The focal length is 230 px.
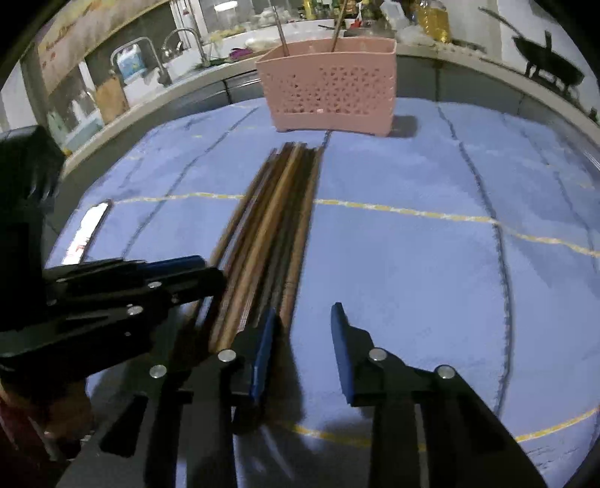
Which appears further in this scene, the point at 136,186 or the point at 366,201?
the point at 136,186

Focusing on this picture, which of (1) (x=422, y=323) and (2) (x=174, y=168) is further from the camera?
(2) (x=174, y=168)

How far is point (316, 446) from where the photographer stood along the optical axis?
0.292 ft

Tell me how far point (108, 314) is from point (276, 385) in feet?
0.302

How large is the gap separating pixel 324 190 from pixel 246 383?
6.32 inches

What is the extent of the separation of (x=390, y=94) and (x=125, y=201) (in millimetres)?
373

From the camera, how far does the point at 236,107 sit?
1.289ft

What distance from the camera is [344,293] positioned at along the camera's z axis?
0.134 m

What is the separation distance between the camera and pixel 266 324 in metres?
0.103

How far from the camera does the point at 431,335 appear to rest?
109 mm

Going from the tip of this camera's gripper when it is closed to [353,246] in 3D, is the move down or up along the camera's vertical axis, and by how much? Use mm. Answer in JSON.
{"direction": "up", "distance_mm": 44}

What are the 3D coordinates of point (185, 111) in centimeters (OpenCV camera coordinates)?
(-36.0, -45.2, 54.8)

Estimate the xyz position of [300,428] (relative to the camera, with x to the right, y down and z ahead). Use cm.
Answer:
(0.0, 8.9, 9.6)

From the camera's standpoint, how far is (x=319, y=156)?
217 millimetres

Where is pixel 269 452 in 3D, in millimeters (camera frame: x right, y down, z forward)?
(-17, 104, 90)

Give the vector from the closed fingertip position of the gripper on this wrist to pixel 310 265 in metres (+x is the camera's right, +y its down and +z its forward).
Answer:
(0.005, -0.031, 0.020)

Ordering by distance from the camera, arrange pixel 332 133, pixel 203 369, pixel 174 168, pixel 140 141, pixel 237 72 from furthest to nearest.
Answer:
pixel 237 72
pixel 140 141
pixel 174 168
pixel 332 133
pixel 203 369

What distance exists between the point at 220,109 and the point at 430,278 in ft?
1.677

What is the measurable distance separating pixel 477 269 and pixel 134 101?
4.770 feet

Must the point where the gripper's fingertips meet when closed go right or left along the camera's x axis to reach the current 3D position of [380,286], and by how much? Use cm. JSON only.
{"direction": "right", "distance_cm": 4.6}

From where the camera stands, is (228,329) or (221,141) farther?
(221,141)

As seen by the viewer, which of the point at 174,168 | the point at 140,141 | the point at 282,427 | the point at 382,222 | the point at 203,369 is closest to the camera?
the point at 203,369

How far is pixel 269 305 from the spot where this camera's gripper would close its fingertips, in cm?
2.3

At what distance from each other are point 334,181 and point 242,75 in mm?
603

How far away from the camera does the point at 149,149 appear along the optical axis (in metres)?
0.364

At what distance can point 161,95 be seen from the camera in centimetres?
47.9

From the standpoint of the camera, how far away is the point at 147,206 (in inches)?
9.13
